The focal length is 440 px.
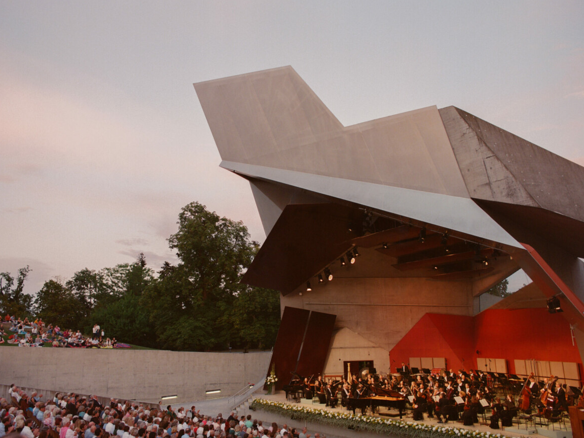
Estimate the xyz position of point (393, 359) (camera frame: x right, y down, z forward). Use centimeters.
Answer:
(528, 731, 2290)

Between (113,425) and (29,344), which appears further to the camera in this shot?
(29,344)

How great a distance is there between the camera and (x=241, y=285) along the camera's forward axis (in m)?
34.5

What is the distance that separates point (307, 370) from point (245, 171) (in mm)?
11634

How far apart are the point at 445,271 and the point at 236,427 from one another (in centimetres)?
1465

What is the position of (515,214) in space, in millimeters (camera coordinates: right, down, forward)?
(6691, -144, 13252)

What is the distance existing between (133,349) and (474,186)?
814 inches

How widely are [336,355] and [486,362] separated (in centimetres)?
724

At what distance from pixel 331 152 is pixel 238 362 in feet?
54.6

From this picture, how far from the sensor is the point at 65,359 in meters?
21.3

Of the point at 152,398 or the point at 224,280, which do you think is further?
the point at 224,280

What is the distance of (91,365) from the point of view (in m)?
21.9

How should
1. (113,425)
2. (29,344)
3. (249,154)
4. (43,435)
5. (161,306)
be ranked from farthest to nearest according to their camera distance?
(161,306) → (29,344) → (249,154) → (113,425) → (43,435)

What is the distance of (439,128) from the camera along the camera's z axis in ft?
43.7

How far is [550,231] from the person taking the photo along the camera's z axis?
48.1 ft

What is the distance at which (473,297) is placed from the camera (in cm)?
2355

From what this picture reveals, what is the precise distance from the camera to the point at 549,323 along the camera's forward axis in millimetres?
17948

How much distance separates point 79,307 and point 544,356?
38.2m

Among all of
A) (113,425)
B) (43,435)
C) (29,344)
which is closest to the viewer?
(43,435)

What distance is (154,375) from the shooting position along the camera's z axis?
2355 cm

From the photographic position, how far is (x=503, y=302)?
20.6 m

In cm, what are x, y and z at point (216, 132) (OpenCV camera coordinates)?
(-269, -310, 1566)

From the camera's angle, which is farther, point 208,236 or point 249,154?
point 208,236
